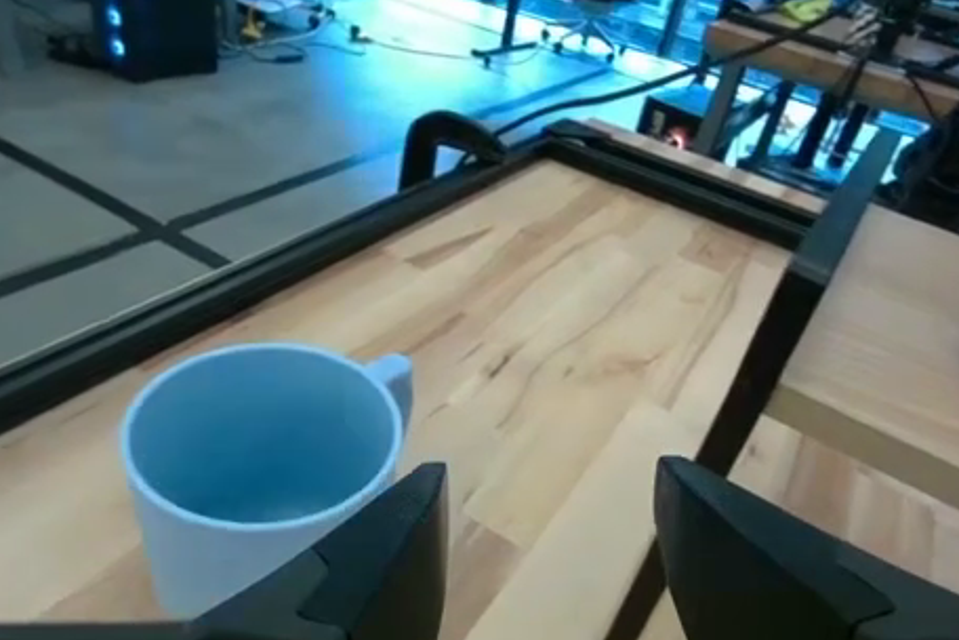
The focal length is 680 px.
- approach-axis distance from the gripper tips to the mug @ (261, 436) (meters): 0.146
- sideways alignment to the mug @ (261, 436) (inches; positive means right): -3.9
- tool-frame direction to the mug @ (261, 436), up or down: down
